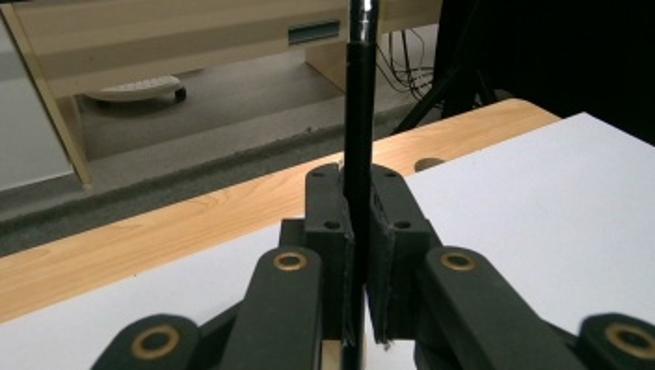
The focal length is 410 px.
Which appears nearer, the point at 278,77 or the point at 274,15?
the point at 274,15

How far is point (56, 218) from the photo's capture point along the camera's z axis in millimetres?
1227

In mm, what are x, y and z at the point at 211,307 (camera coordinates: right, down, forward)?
(-91, 96, 314)

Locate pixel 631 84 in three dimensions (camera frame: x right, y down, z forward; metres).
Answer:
(0.777, -0.258, 1.053)

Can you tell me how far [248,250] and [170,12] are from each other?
1089mm

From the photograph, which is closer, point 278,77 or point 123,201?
point 123,201

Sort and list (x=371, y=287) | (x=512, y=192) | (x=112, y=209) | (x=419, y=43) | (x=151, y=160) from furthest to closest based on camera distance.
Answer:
1. (x=419, y=43)
2. (x=151, y=160)
3. (x=112, y=209)
4. (x=512, y=192)
5. (x=371, y=287)

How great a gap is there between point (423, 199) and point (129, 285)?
0.935 ft

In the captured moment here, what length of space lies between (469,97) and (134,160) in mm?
1268

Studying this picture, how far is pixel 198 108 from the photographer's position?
1.757 m

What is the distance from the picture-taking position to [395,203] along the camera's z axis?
0.091 m

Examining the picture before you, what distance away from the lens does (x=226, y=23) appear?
51.06 inches

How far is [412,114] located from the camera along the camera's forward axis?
153.3cm

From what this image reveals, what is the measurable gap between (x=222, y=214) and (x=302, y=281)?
0.370m

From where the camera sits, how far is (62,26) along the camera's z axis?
3.496 feet

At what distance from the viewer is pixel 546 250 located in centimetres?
37.2

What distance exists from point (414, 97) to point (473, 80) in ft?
1.416

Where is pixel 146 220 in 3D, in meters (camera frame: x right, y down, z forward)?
(-0.188, 0.037, 0.410)

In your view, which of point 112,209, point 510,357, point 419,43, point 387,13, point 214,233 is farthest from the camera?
point 419,43

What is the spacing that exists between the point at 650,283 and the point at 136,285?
425 mm

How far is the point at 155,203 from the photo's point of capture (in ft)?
4.251

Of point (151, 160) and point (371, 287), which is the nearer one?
point (371, 287)

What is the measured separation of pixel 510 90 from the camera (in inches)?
55.67
